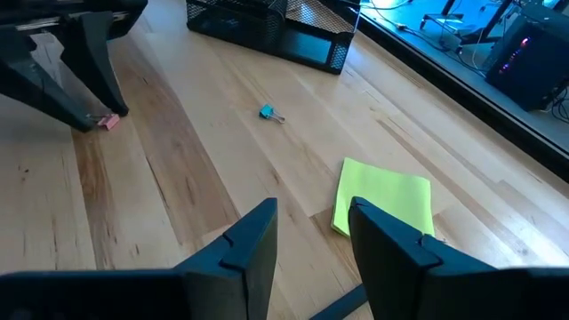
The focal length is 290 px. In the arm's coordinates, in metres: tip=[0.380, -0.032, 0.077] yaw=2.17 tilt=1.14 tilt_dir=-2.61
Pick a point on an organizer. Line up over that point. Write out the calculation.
Organizer: at (276, 26)
Going straight down, the gripper lands at: (284, 295)
Gap right in the image ~ -0.022 m
Gap up in the image ~ 0.295 m
Image right, in the arm's axes = (cos(yaw), sin(yaw)) = (cos(2.17), sin(2.17)) = (-0.564, 0.826)
Image up, in the arm's axes = (-sin(yaw), cos(yaw)) = (-0.826, -0.564)
Move = gap right * image right + gap up * image up = -0.022 * (-0.564, 0.826) + 0.295 * (-0.826, -0.564) = (-0.231, -0.185) m
Goal = tip + move = (0.380, -0.032) + (-0.231, -0.185) = (0.149, -0.217) m
Distance to move = sqrt((-0.231)**2 + (-0.185)**2) = 0.296 m
Lined up before the move (within 0.02 m)? 0.296 >= 0.02, so no
